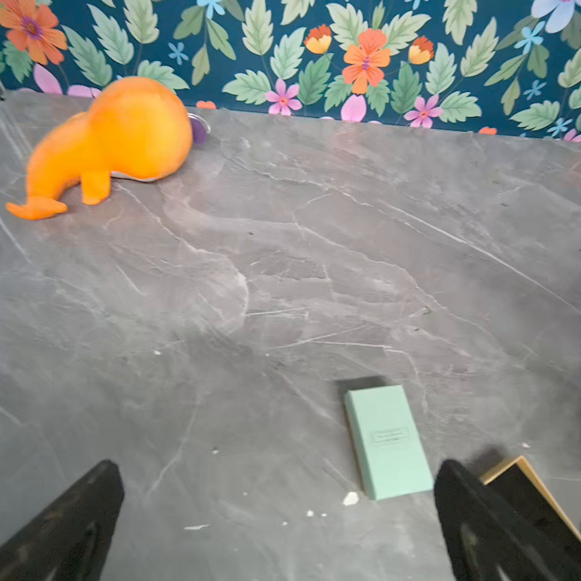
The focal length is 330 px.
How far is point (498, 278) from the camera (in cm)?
40.4
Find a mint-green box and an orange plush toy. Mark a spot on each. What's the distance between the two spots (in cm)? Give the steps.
Mint-green box: at (388, 446), depth ≈ 26.7 cm
Orange plush toy: at (130, 138), depth ≈ 36.9 cm
Gap across the image ≈ 38.1 cm
Depth gap = 36.9 − 26.7 = 10.2 cm
Distance = √(gap across the image² + depth gap²) = √(38.1² + 10.2²) = 39.4 cm
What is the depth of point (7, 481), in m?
0.25
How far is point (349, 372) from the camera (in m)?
0.32
